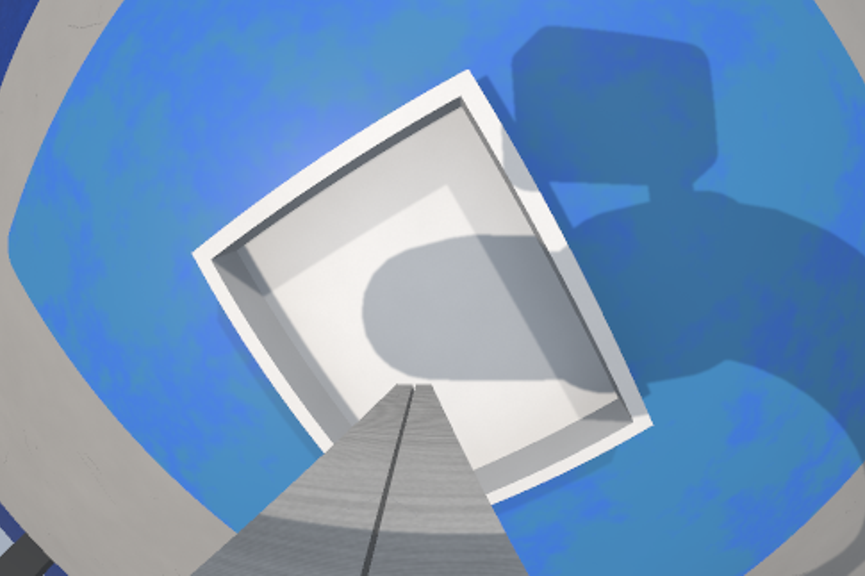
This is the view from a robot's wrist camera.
Is the pointing axis of your fingers within 30 millimetres of the spot at x=491, y=434? Yes or no? -> No
Where's the spot at x=644, y=564 relative to the claw, left or right? -> The spot at x=644, y=564? right.
Check the distance from my fingertips to the tray at x=428, y=295. A rough figure will do. -> 40 millimetres.
fingertips to the spot at x=41, y=59, full move in tool frame pls
A rough figure will do. -> Looks like 204 millimetres to the left, 131 millimetres up and 49 millimetres forward.
Given the gripper's current pointing direction, how far ahead of the fingertips is the spot at x=491, y=434? A rough figure will do. -> 34 millimetres or so.
How far in front of the end effector tip, along its axis, is the spot at x=644, y=564? A rough figure will do. -> Close to 32 millimetres.
